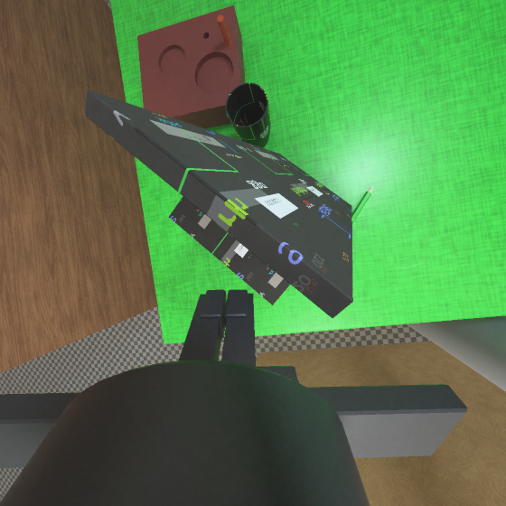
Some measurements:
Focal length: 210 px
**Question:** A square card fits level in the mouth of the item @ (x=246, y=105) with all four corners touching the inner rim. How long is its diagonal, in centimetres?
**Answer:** 5

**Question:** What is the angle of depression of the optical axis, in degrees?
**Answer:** 79

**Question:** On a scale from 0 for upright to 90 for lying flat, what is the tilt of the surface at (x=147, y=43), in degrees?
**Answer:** 90

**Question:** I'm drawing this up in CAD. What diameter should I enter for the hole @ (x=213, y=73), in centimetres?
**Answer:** 5

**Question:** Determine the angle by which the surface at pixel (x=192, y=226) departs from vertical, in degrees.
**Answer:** 90

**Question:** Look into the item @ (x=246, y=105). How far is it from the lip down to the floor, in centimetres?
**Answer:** 6

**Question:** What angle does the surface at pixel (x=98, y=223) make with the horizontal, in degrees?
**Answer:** 90

